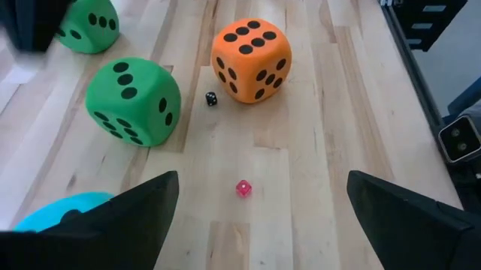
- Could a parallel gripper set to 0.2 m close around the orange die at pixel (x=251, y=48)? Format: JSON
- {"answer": true}
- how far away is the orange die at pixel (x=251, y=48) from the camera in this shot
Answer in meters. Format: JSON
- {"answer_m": 0.288}
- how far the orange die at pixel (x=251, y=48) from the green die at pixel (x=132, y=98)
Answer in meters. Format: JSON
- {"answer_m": 0.145}
